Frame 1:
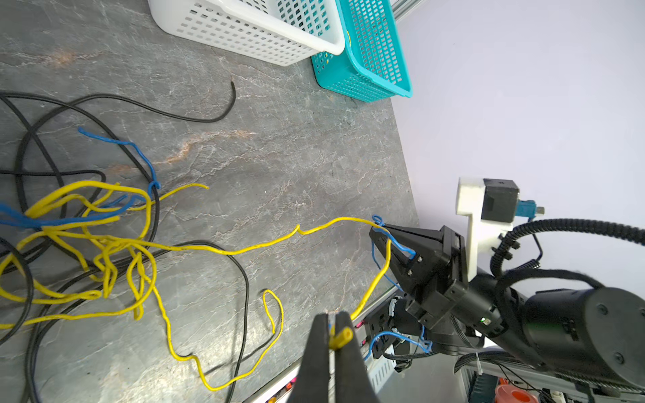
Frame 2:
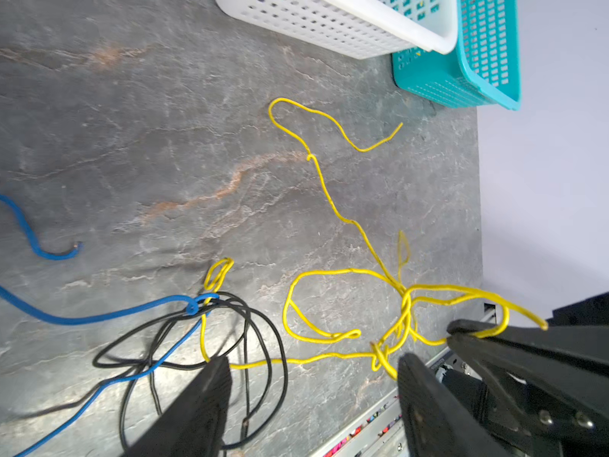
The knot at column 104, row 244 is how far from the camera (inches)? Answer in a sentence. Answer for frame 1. The camera is 7.7 inches from the knot at column 104, row 244.
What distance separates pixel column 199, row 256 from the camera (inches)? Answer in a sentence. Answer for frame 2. It's 8.3 inches away.
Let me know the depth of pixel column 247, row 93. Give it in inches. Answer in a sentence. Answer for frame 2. Pixel column 247, row 93 sits about 9.3 inches away.
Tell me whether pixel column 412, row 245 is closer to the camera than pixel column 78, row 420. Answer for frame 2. No
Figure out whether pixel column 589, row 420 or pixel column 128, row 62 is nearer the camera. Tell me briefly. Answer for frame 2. Pixel column 589, row 420.
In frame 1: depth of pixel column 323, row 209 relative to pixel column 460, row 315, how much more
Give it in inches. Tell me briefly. 6.4 inches more distance.
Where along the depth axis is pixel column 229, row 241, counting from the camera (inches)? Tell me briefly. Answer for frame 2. 8.9 inches from the camera.
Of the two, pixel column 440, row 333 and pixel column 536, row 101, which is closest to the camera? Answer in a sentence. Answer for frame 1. That would be pixel column 440, row 333.
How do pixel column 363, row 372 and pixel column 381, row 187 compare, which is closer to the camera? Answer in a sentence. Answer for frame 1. Pixel column 363, row 372 is in front.
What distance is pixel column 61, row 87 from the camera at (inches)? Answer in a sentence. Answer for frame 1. Its depth is about 7.7 inches.
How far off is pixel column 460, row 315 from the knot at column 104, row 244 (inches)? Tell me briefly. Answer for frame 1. Best guess: 13.3 inches.
